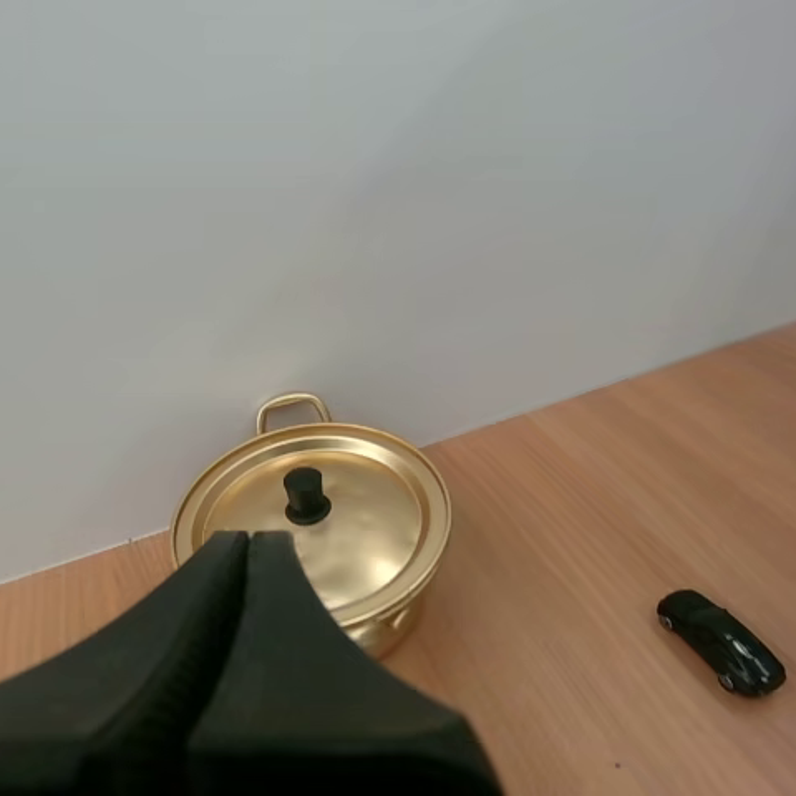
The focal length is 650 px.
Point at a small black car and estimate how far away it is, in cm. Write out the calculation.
Pixel: (747, 667)
Endpoints: (703, 659), (740, 623)
Apparent size = sqrt((740 - 703)**2 + (659 - 623)**2) = 52 px
Real size ~ 2.8 cm
Distance from the camera = focal length * real size / apparent size = 650 * 2.8 / 52 = 35.0 cm
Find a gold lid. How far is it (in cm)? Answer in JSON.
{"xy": [370, 554], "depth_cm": 36.2}
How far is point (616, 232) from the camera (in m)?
0.49
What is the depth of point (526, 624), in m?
0.40
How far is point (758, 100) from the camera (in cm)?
47.0
